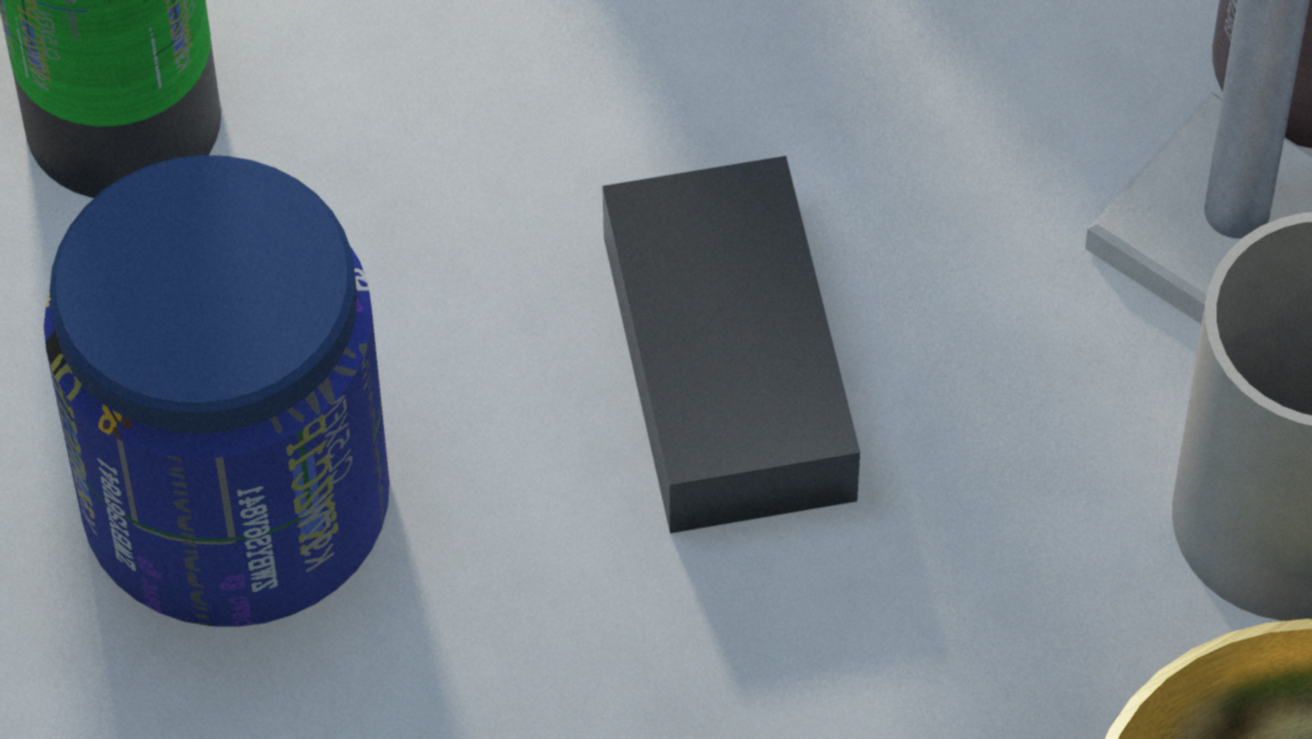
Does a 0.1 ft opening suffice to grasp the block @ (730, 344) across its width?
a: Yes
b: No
b

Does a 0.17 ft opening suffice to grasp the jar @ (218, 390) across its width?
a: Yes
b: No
b

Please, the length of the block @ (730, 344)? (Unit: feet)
0.4 ft

